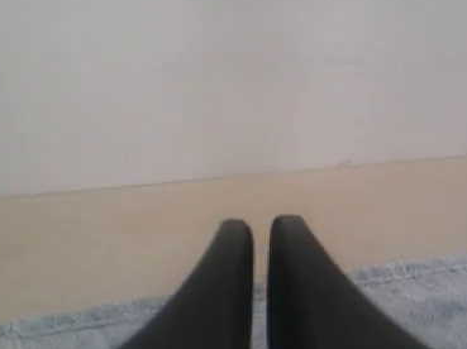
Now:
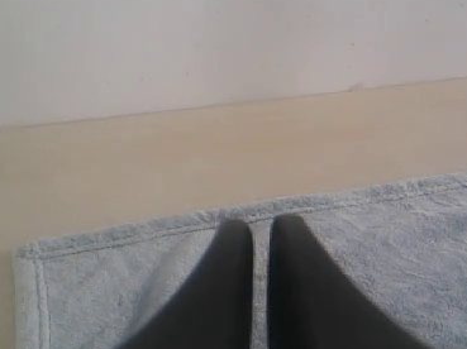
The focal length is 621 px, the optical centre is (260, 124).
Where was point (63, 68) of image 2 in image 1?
[55, 142]
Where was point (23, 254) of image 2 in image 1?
[2, 333]
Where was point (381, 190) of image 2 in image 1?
[369, 273]
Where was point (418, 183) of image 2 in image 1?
[405, 266]
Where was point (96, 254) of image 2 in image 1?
[78, 335]
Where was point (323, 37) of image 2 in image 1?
[312, 116]
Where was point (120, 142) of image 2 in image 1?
[108, 217]
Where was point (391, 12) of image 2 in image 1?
[379, 94]
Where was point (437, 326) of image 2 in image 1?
out of view
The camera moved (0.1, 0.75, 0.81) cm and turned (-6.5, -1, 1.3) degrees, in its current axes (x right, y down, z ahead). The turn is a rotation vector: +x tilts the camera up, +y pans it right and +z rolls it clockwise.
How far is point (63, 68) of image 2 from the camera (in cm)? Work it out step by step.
Match in image 1: (55, 142)
Lens distortion: small
Corrected for the turn = (55, 142) rotated by (6.5, 1, -1.3) degrees = (66, 76)
Shift in y = 76 − 68 = 8 px, too small to triangulate
Estimated depth ≈ 67.4 cm
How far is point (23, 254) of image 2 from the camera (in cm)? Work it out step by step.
Match in image 1: (2, 333)
Lens distortion: small
Corrected for the turn = (2, 333) rotated by (6.5, 1, -1.3) degrees = (26, 261)
Shift in y = 261 − 254 = 7 px, too small to triangulate
Estimated depth ≈ 52.6 cm
